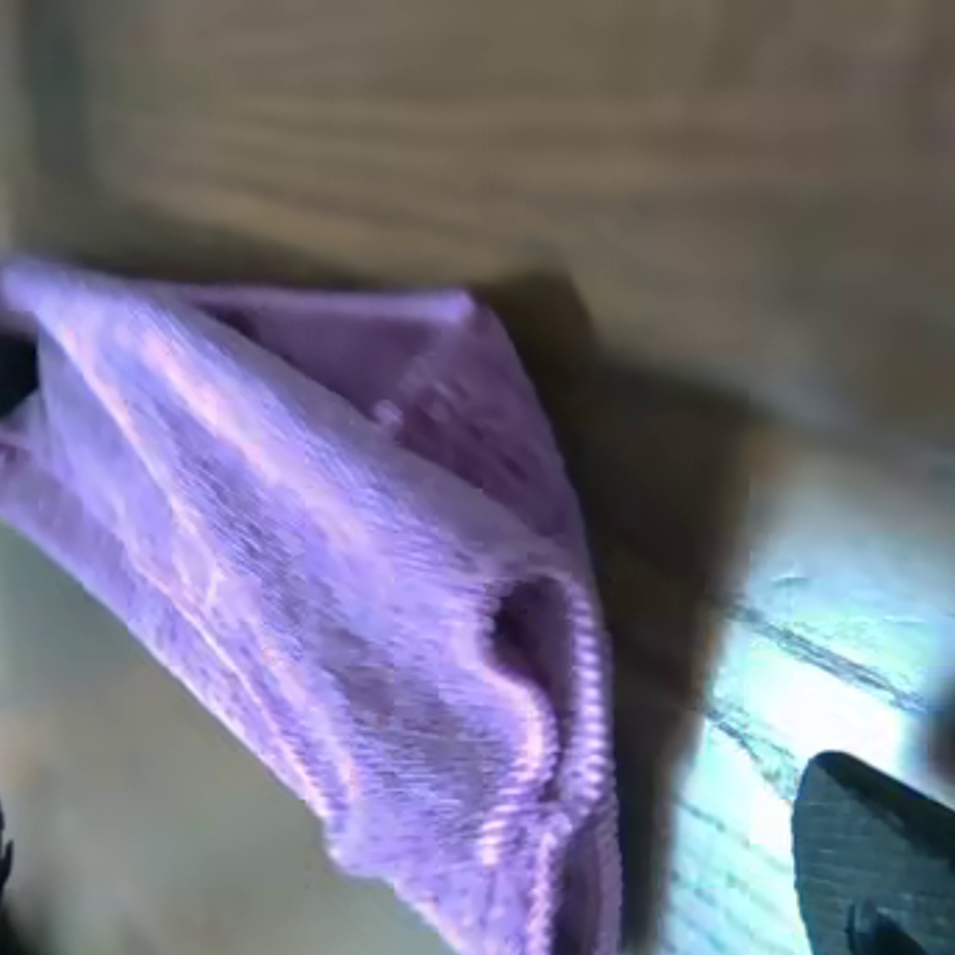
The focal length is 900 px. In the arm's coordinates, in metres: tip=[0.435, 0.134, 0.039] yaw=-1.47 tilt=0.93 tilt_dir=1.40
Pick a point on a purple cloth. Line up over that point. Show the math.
Purple cloth: pixel (273, 462)
Going straight down, the gripper lands at: (612, 728)
Error right in the image ≈ -0.064 m
Error up in the image ≈ 0.027 m
Image right, in the arm's axes = (cos(yaw), sin(yaw)) = (cos(-1.47), sin(-1.47)) = (0.101, -0.995)
Image up, in the arm's axes = (-sin(yaw), cos(yaw)) = (0.995, 0.101)
Move = error right × image right + error up × image up = -0.064 × (0.101, -0.995) + 0.027 × (0.995, 0.101) = (0.020, 0.066) m
New position = tip + move = (0.435, 0.134) + (0.020, 0.066) = (0.455, 0.200) m
Length of the move = √(0.020² + 0.066²) = 0.069 m
Lined up already (within 0.02 m)? 0.069 ≥ 0.02, so no
